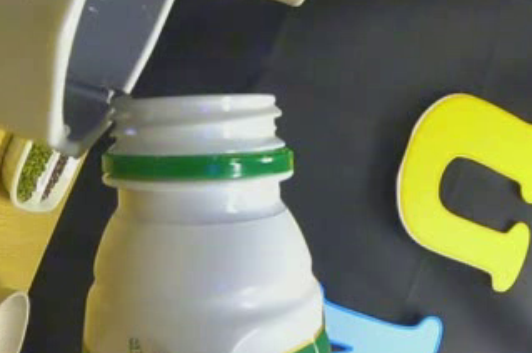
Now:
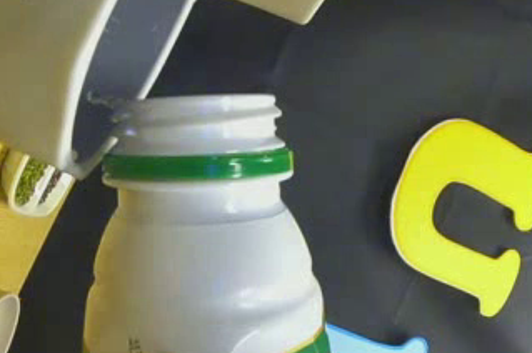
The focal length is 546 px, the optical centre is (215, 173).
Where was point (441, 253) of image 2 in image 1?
[449, 230]
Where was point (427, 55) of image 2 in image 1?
[423, 32]
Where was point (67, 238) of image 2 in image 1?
[71, 236]
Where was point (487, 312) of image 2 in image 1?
[500, 287]
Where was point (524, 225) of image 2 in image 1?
[531, 198]
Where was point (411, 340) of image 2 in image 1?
[424, 319]
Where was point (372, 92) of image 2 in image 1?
[370, 72]
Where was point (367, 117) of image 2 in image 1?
[367, 96]
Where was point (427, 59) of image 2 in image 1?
[423, 36]
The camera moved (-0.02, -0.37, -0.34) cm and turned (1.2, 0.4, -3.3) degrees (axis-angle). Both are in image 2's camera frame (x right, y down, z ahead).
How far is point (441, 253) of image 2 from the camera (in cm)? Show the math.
Same point in image 1: (449, 230)
Lens distortion: too large to triangulate
Depth by eye ≈ 68.9 cm
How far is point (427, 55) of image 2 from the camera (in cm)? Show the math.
Same point in image 1: (423, 32)
Lens distortion: too large to triangulate
Depth by eye ≈ 69.6 cm
